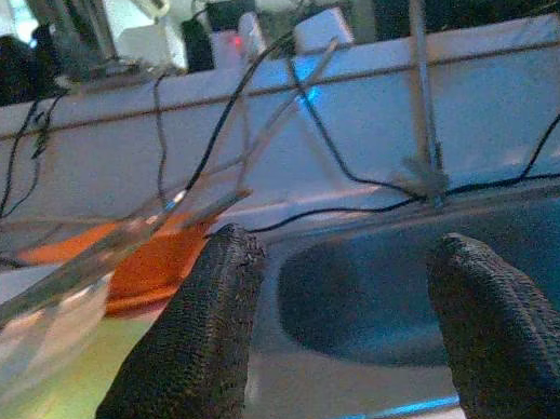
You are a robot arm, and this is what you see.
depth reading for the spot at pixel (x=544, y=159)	0.624 metres
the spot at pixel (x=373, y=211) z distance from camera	0.620 metres
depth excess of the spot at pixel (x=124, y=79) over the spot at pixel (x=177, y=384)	0.516 metres
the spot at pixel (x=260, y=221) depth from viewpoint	0.632 metres
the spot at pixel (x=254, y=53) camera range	0.611 metres
